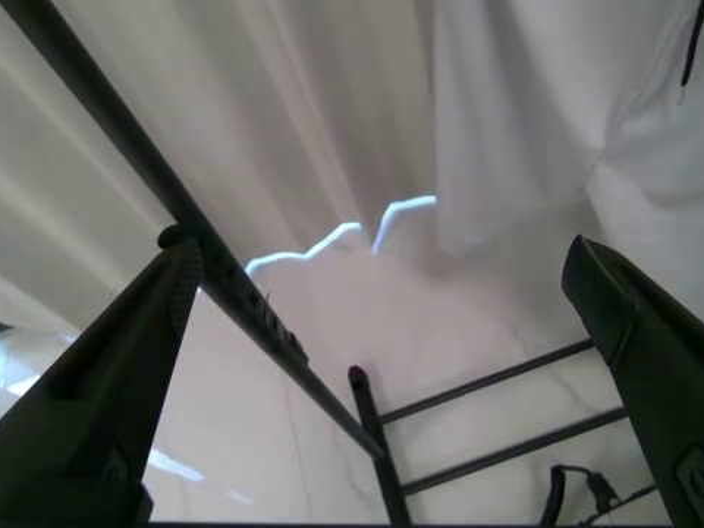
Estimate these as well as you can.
If I'm looking through this camera, how far away is the spot at x=522, y=371? 98.0 cm, roughly.
Which of these two is further from the camera: the spot at x=437, y=345, the spot at x=593, y=93? The more distant is the spot at x=437, y=345.
When you look at this picture and think about how far things are from the camera, which would you say is nearer, the spot at x=668, y=260 or the spot at x=298, y=505? Pretty sure it's the spot at x=668, y=260.
Which one is more distant from the lens: the spot at x=352, y=345 or the spot at x=261, y=90? The farther one is the spot at x=352, y=345.
How far is the spot at x=593, y=93 located from the spot at x=298, y=505? roughly 88.2 cm
